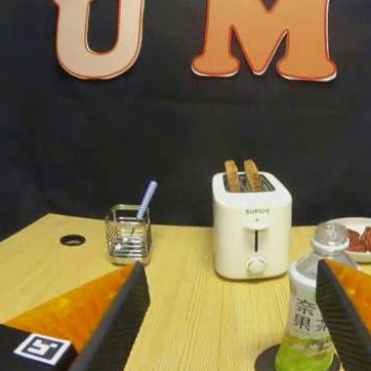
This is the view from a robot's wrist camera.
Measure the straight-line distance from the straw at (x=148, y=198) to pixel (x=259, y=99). approx. 0.342 metres
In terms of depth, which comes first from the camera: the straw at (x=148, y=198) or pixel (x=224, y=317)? pixel (x=224, y=317)
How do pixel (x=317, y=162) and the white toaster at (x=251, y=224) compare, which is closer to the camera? the white toaster at (x=251, y=224)
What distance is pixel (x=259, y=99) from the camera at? approx. 0.699 metres
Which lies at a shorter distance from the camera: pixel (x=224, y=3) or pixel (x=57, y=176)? pixel (x=224, y=3)
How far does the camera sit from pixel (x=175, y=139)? approx. 0.753 metres
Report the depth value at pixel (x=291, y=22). approx. 0.642 metres
